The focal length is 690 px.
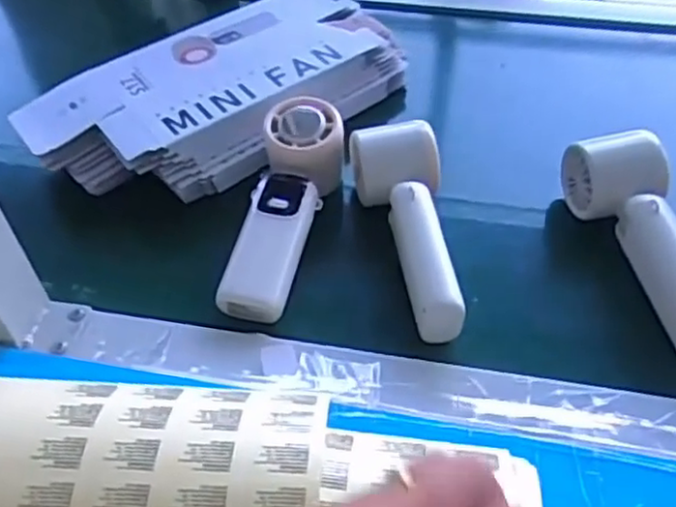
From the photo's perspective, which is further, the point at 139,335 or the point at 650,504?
the point at 139,335

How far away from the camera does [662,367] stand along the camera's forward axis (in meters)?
0.413

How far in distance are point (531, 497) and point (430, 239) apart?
165 mm

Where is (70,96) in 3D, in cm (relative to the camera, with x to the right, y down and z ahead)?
(-20.3, -11.9, 52.8)

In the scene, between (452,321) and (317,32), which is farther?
(317,32)

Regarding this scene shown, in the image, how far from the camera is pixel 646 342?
427 millimetres

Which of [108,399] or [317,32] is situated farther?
[317,32]

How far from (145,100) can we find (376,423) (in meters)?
0.297

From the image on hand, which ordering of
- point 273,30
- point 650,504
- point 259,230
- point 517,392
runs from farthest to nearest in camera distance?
1. point 273,30
2. point 259,230
3. point 517,392
4. point 650,504

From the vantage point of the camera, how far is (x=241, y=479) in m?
0.329

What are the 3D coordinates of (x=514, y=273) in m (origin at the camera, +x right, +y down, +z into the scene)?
(0.120, 0.013, 0.469)

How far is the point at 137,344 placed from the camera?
1.405 feet

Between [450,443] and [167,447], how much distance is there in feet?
0.474

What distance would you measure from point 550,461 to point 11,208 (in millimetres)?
478

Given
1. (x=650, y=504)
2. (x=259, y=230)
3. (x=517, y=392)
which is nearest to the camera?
(x=650, y=504)

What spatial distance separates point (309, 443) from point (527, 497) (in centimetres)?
10.8

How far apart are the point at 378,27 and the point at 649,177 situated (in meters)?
0.253

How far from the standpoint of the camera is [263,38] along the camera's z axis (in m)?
0.565

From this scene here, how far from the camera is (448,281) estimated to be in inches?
16.52

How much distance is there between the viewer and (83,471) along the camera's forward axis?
0.340 m

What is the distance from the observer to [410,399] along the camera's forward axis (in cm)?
39.3

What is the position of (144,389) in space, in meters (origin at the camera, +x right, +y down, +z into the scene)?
(-0.107, 0.075, 0.384)

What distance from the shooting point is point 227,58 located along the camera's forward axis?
1.793 feet
